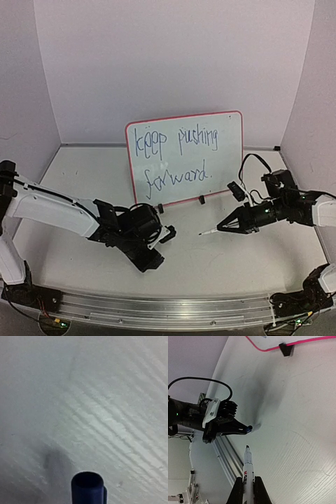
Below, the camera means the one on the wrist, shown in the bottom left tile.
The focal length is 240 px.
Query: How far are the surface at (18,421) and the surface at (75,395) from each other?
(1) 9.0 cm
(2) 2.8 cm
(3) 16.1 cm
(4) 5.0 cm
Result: 2
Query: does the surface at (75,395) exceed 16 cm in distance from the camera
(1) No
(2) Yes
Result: 1
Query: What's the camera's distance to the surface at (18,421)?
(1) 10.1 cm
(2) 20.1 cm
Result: 1
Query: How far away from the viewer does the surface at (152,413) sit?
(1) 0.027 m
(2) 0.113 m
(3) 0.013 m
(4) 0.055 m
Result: 2
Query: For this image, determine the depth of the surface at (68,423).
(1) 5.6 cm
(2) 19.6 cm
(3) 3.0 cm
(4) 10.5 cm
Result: 4
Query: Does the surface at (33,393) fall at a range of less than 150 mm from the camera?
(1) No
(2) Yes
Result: 2
